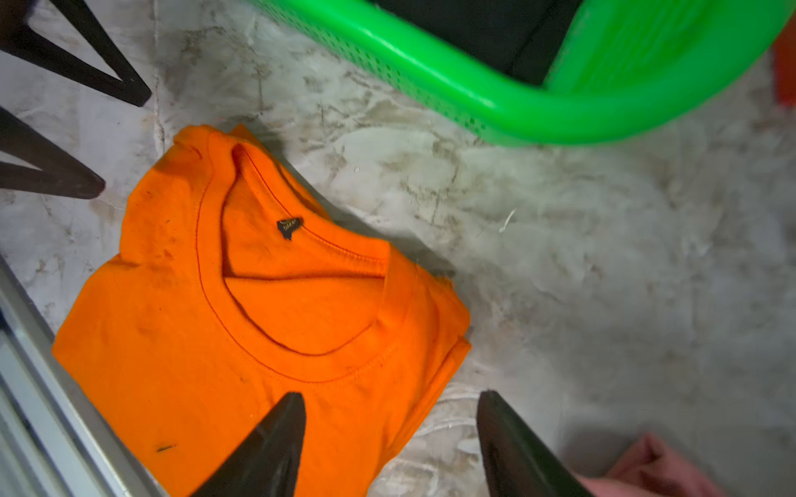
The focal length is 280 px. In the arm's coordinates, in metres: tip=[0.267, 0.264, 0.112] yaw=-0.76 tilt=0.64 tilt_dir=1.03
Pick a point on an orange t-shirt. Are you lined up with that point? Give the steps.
Orange t-shirt: pixel (225, 314)
Where the gripper would land if lowered straight down: (412, 358)
Error right in the picture ~ -0.129 m
Error up in the picture ~ 0.021 m
Picture right, in the arm's axes = (cos(yaw), sin(yaw)) = (cos(-0.76), sin(-0.76)) = (0.725, -0.689)
Picture up, in the arm's axes = (-sin(yaw), cos(yaw)) = (0.689, 0.725)
Move = error right * picture right + error up * picture up = -0.129 * (0.725, -0.689) + 0.021 * (0.689, 0.725) = (-0.079, 0.104) m
New position = tip + move = (0.267, 0.264) + (-0.079, 0.104) = (0.188, 0.368) m
Length of the move = sqrt((-0.079)**2 + 0.104**2) = 0.131 m
Lined up (within 0.02 m)? 0.131 >= 0.02, so no
